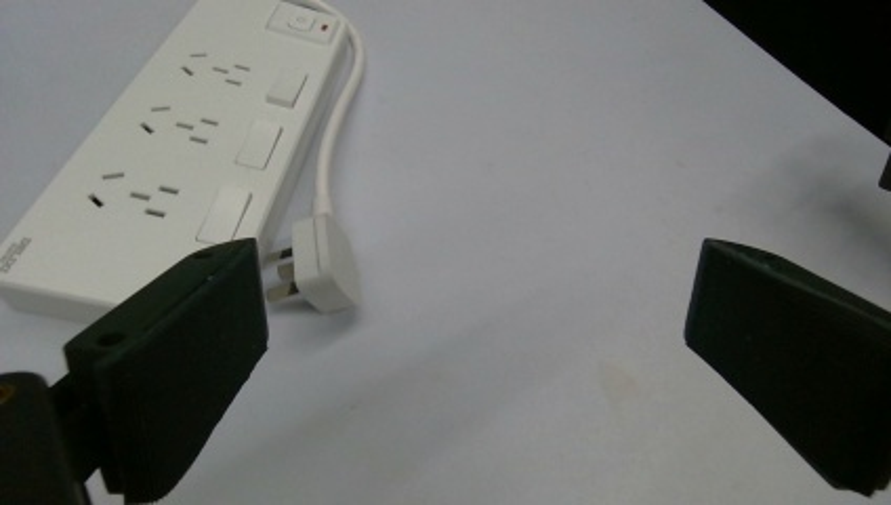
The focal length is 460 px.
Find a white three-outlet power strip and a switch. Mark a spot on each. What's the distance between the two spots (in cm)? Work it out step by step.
White three-outlet power strip: at (175, 184), depth ≈ 19.9 cm
Switch: at (257, 146), depth ≈ 21.9 cm
Difference across the image ≈ 3.5 cm
Depth difference = 21.9 − 19.9 = 2.0 cm
Straight-line distance = √(difference across the image² + depth difference²) = √(3.5² + 2.0²) = 4.0 cm
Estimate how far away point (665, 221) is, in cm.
29.2
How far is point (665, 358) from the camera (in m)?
0.24
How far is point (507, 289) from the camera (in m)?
0.24
